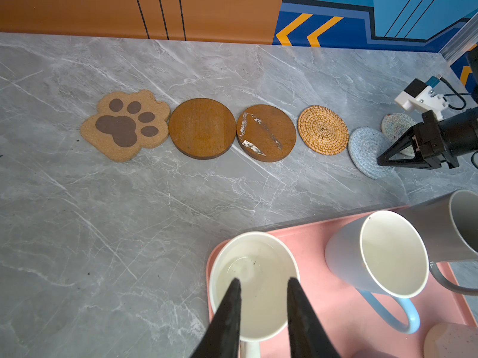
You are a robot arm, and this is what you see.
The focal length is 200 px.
Camera distance of the white cup near (255, 263)? [inches] Return JSON.
Answer: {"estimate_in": 10.7}
Is the gap between the fingertips and the tray near (326, 309) smaller than 5.2 in? Return JSON.
Answer: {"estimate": false}
how much left or right till im lined up with the white cup near (255, 263)
[inches] Return JSON. Positive means right.
Answer: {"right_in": -0.4}
